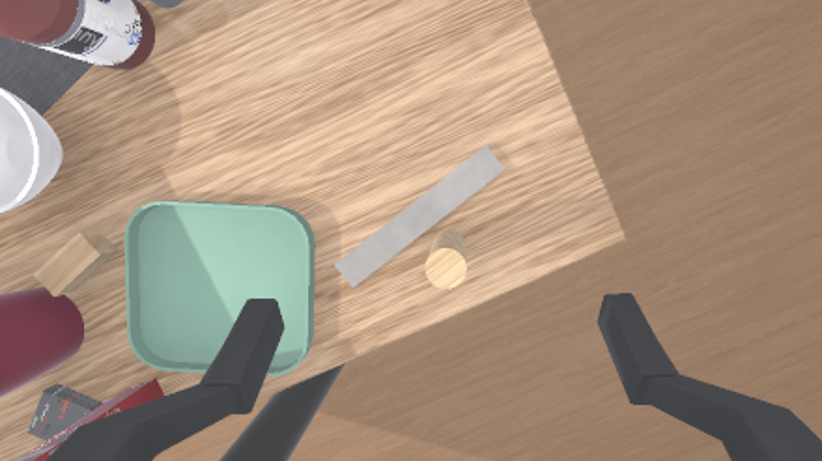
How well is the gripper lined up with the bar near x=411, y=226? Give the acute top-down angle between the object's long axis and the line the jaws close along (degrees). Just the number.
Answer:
38
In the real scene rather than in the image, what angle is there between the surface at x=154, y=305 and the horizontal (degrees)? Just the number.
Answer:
0
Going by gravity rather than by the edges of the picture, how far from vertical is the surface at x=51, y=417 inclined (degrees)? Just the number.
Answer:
90
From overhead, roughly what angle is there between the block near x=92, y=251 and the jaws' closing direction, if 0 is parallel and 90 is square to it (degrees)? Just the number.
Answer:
40
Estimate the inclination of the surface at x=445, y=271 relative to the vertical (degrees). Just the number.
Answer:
90
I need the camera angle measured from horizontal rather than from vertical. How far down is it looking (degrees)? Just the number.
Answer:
80
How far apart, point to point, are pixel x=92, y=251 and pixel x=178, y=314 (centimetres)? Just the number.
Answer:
7.8
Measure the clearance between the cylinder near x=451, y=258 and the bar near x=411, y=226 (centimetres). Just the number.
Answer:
0.8
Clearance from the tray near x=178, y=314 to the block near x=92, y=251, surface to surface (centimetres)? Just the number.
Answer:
1.5
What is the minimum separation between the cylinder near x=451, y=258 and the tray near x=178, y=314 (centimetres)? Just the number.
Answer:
9.5
